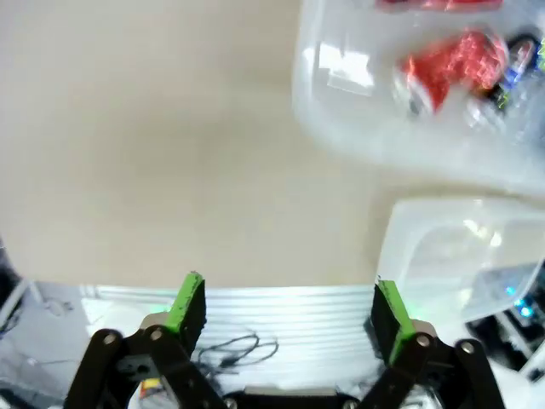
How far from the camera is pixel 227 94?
33.7 cm

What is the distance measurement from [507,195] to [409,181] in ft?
0.77

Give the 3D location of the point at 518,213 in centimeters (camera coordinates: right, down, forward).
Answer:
(47.8, 0.9, 46.6)

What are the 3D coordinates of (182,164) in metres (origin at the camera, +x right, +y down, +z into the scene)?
(-0.112, -0.055, 0.372)

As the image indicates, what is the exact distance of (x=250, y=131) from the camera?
361 mm

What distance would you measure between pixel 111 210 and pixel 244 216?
7.45 inches

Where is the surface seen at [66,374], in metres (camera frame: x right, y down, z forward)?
(-1.766, 1.419, 1.952)

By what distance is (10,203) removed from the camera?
1.204ft

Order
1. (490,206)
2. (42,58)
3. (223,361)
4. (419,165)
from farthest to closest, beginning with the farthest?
1. (223,361)
2. (490,206)
3. (419,165)
4. (42,58)

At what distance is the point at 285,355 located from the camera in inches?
31.15

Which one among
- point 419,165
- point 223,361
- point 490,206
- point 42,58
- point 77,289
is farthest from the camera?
point 77,289

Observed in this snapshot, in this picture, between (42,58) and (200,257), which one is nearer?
(42,58)

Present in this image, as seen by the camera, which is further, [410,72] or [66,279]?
[66,279]

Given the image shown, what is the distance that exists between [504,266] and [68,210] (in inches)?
32.53

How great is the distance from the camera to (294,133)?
1.203ft

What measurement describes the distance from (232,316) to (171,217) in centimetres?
38.4

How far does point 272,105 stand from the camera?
34.8cm

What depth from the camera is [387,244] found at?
45.5 centimetres

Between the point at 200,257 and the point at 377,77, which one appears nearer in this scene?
the point at 377,77

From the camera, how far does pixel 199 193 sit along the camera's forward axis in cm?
39.3

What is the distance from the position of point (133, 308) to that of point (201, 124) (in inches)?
20.24

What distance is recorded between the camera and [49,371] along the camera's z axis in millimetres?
1939

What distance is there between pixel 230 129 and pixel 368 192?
20.4 cm
